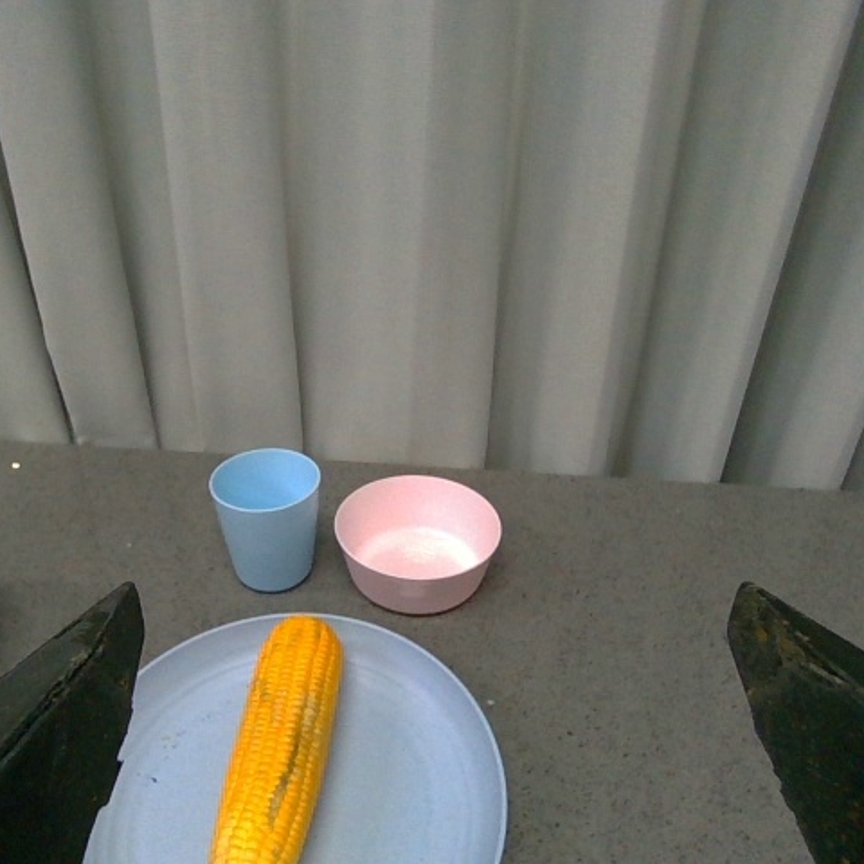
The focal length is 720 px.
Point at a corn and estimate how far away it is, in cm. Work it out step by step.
Pixel: (279, 738)
Endpoints: (238, 733), (329, 757)
Apparent span = sqrt((329 - 238)^2 + (757 - 733)^2) = 94 px
Physical span ≈ 4.8 cm
Depth = focal length * physical span / apparent span = 720 * 4.8 / 94 = 36.8 cm
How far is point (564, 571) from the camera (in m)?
0.534
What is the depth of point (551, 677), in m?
0.450
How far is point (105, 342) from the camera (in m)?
0.622
